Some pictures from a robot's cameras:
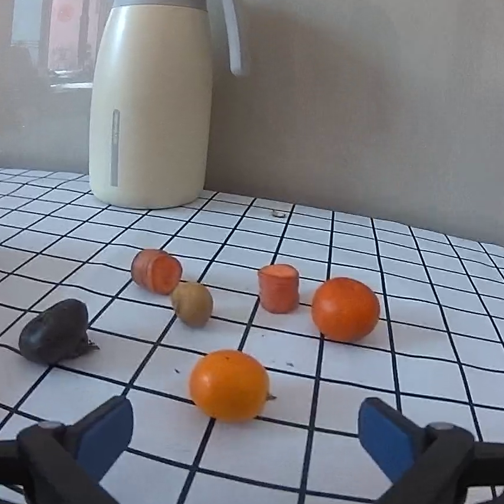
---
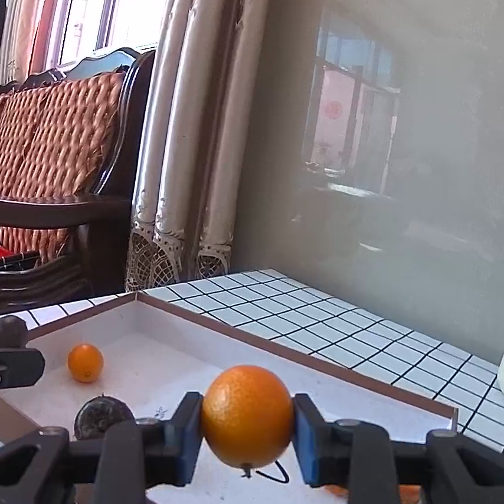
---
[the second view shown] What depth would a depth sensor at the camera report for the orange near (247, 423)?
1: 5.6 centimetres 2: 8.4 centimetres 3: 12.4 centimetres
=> 3
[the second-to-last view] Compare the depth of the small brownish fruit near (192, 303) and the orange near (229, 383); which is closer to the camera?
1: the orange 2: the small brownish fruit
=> 1
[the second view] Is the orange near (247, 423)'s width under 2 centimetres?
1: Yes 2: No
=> 2
